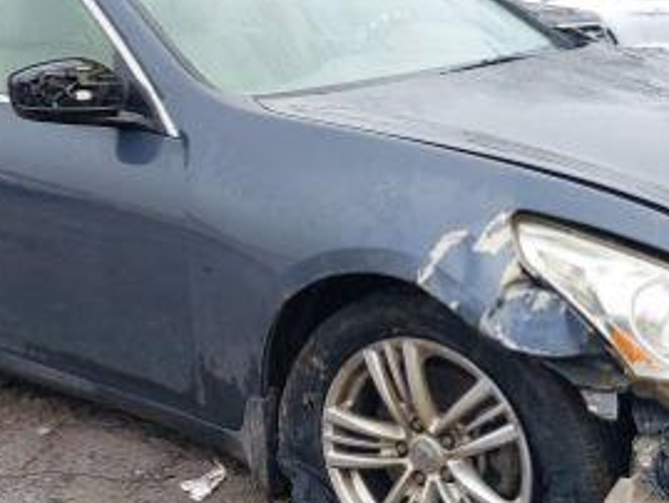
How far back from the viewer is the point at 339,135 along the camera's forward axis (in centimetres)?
357

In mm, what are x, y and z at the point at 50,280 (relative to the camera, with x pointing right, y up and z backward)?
(-815, -83, -4213)

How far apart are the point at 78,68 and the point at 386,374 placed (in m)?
1.23

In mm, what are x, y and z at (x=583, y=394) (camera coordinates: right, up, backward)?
(525, -303, -3114)

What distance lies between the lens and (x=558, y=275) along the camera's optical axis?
307 centimetres

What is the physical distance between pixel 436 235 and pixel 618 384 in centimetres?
52

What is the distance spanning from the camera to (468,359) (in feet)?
10.7

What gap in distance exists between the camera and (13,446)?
461 cm

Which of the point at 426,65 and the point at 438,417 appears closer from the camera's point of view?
the point at 438,417

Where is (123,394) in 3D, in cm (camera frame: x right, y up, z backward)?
(-60, -40, -413)

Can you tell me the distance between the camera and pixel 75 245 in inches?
161

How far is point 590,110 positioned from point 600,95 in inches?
8.1

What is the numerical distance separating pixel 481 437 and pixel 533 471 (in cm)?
16

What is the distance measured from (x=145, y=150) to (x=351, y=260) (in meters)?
0.80

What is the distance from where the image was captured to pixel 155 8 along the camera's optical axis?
413 centimetres

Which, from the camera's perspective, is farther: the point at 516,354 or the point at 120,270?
the point at 120,270

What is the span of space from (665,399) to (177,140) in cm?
150

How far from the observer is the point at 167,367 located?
3.94m

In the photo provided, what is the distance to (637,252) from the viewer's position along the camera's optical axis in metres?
3.07

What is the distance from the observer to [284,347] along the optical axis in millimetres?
3685

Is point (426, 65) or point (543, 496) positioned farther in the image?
point (426, 65)
